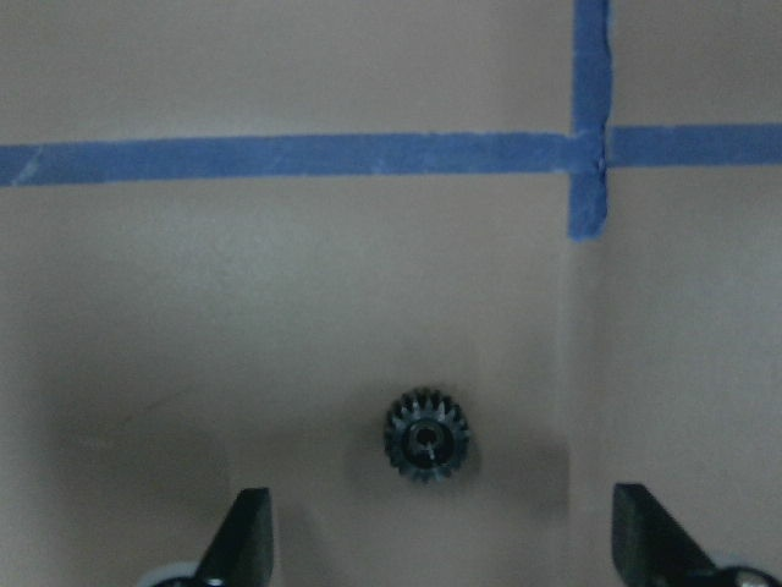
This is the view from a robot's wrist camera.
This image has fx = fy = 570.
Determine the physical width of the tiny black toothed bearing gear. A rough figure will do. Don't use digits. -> Two centimetres
